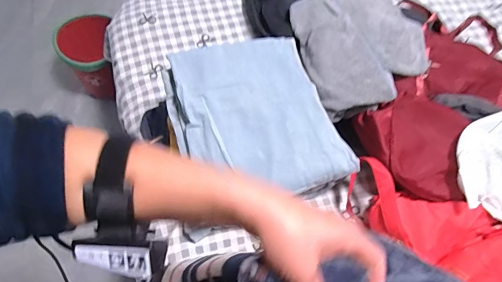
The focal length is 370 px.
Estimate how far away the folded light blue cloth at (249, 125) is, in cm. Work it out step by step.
Endpoints: (179, 150), (353, 151)
Real size ≈ 30.9 cm
Size in the image = √((353 - 179)² + (151 - 150)²) = 174 px
Distance from the camera = focal length × real size / size in the image = 370 × 30.9 / 174 = 65.7 cm
